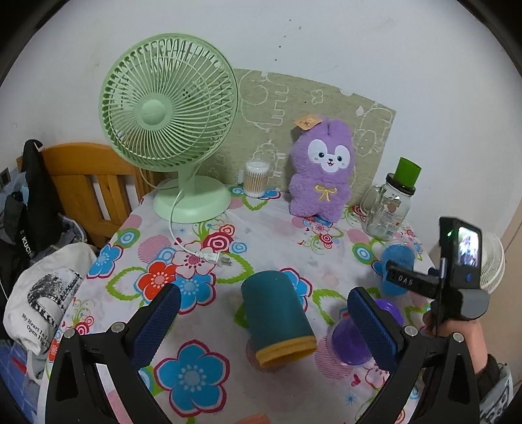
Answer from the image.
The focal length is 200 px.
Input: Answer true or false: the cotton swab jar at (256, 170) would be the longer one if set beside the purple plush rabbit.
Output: false
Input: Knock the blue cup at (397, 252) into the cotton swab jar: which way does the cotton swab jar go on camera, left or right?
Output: left
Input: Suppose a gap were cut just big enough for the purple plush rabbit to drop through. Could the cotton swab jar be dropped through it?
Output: yes
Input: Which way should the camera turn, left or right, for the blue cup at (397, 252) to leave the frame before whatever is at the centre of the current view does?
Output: left
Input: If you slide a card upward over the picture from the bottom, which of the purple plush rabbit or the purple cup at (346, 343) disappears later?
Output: the purple plush rabbit
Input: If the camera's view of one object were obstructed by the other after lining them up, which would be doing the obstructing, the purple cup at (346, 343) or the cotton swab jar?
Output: the purple cup
